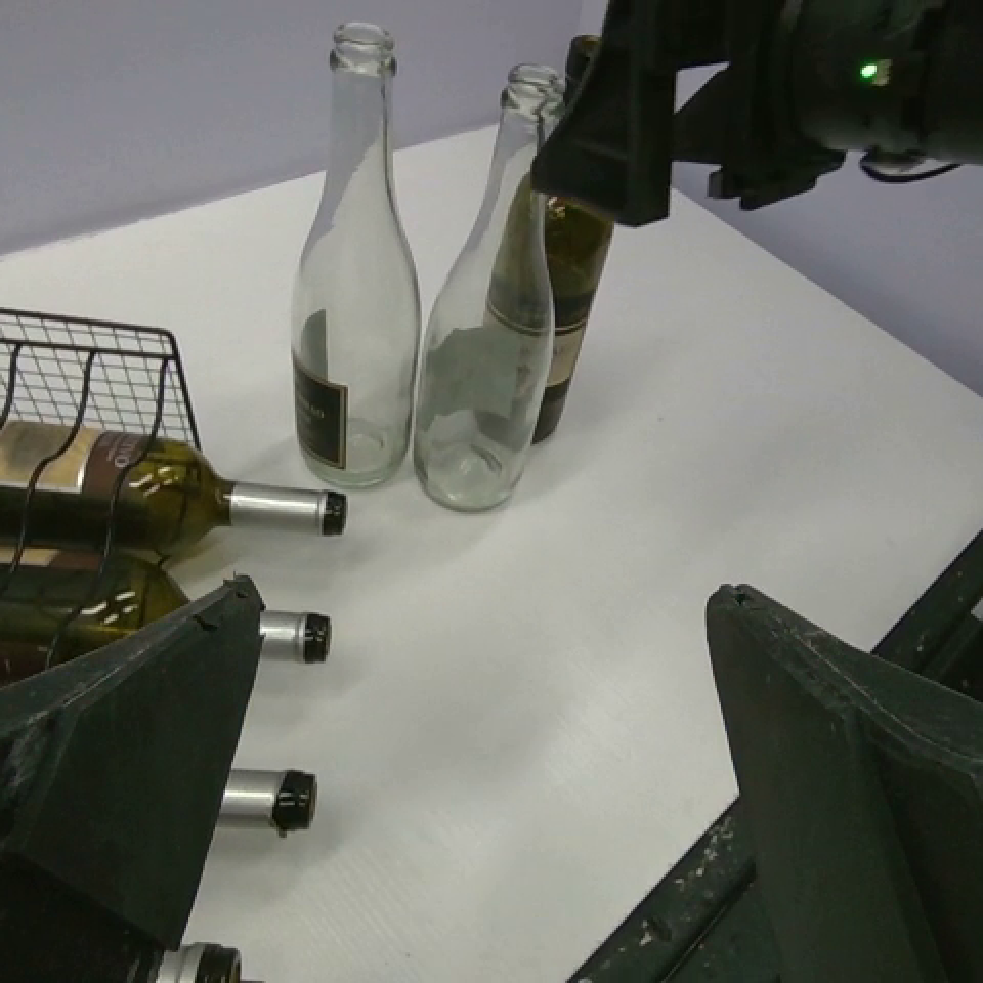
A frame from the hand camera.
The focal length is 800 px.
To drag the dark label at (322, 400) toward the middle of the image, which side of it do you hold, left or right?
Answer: Right.
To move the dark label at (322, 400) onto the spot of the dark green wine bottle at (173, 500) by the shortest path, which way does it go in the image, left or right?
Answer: Left.
